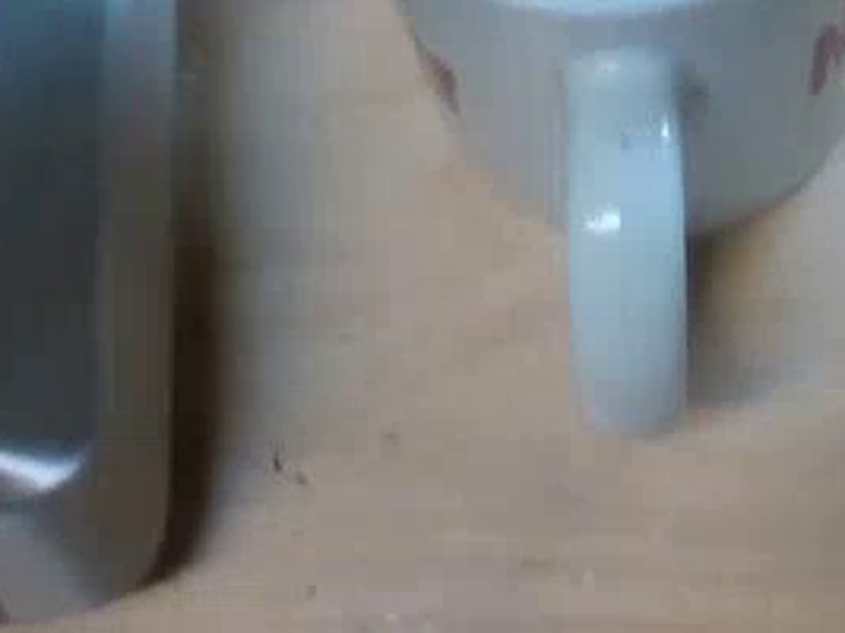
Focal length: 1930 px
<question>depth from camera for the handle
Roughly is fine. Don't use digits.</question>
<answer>Two hundred sixty-one millimetres</answer>
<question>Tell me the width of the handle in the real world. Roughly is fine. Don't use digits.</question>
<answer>Sixteen millimetres</answer>
